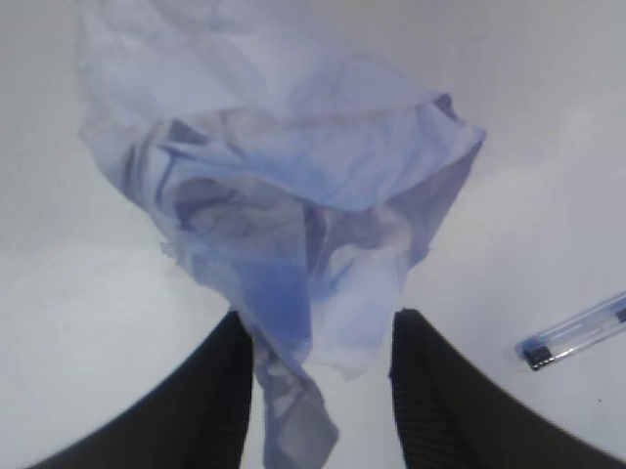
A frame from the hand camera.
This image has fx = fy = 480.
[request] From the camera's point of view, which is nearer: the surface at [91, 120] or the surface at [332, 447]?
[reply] surface at [91, 120]
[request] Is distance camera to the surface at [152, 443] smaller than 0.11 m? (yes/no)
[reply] yes
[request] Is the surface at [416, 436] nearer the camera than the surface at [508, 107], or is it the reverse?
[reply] surface at [416, 436]
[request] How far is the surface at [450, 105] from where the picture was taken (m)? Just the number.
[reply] 0.162
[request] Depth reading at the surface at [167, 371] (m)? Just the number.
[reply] 0.183
